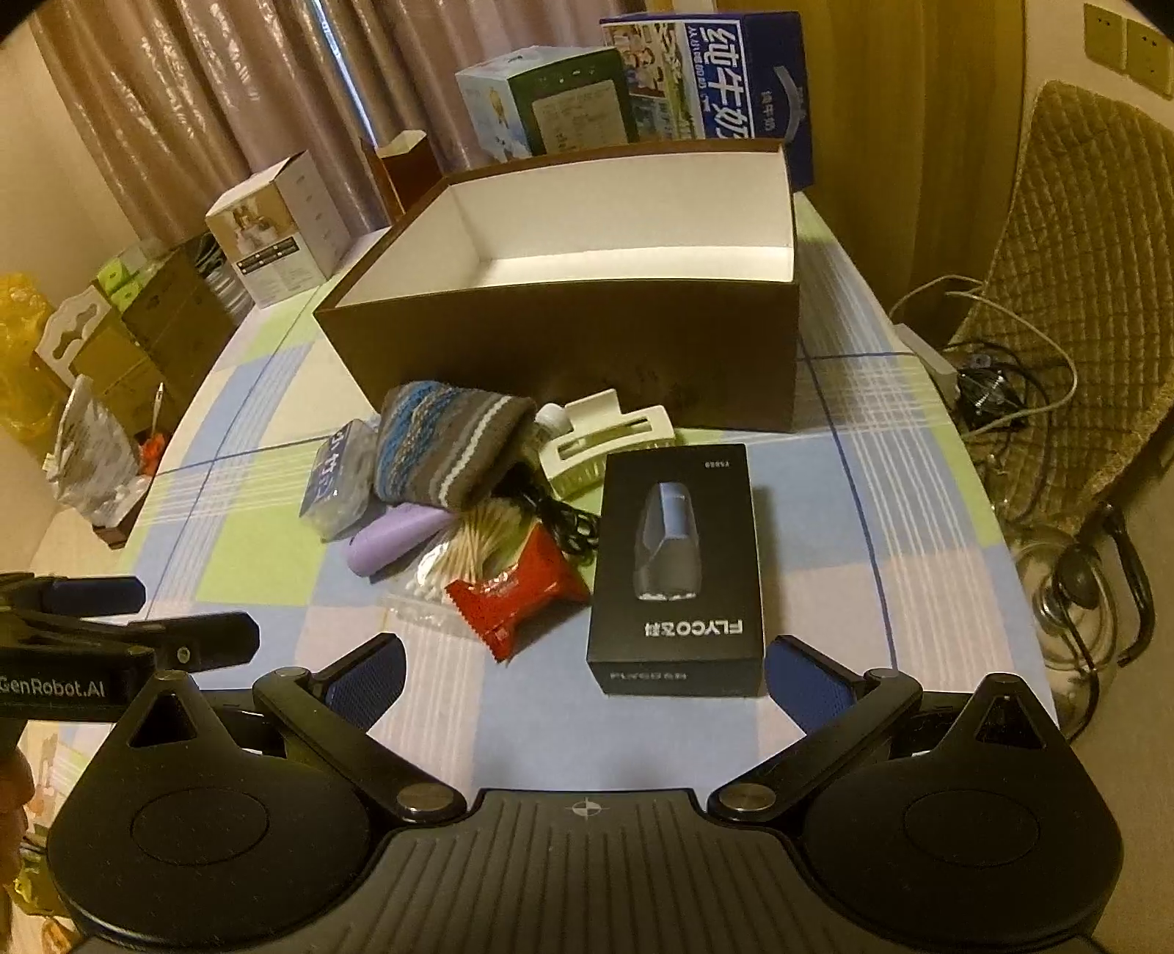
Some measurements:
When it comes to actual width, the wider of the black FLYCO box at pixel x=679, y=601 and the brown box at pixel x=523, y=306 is the brown box.
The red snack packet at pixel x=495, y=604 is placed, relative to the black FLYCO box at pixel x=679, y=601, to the left in this shot.
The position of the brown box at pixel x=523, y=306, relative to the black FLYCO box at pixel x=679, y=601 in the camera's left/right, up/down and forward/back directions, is 8.0 cm to the left, 16.3 cm up and 6.8 cm forward.
